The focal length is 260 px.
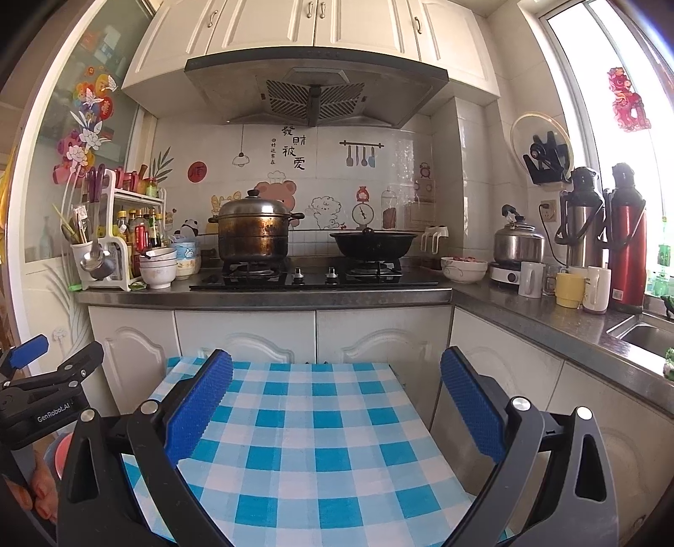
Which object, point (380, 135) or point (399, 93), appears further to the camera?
point (380, 135)

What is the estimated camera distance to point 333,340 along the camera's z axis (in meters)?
0.697

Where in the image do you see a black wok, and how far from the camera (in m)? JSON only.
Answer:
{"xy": [373, 244], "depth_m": 0.821}

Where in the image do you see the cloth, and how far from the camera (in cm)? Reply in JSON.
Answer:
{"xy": [320, 442], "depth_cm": 39.2}

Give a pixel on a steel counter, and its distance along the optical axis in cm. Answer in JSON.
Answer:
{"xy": [261, 296], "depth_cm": 62.6}

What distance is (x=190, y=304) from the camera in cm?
60.4

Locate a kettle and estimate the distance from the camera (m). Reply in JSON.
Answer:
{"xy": [518, 242], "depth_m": 0.686}

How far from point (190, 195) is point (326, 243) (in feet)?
2.320

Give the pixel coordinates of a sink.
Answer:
[644,332]

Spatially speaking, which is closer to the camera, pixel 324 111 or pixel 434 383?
pixel 434 383

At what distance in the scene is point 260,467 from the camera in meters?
0.316

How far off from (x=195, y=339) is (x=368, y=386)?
49.3cm

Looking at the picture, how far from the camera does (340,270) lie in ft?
3.075

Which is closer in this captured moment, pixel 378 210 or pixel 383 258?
pixel 383 258

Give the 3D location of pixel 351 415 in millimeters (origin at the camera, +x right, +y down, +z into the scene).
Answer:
(24, 278, 472)

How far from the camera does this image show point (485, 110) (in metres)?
0.894

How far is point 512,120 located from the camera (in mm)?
811

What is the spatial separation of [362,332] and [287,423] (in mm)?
340

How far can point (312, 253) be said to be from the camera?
117.4 centimetres

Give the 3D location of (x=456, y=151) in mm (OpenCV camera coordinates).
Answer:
(514, -558, 958)

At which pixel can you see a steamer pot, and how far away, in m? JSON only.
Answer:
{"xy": [254, 229], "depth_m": 0.772}

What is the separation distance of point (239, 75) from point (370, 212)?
32.44 inches

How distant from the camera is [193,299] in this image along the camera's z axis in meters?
0.603
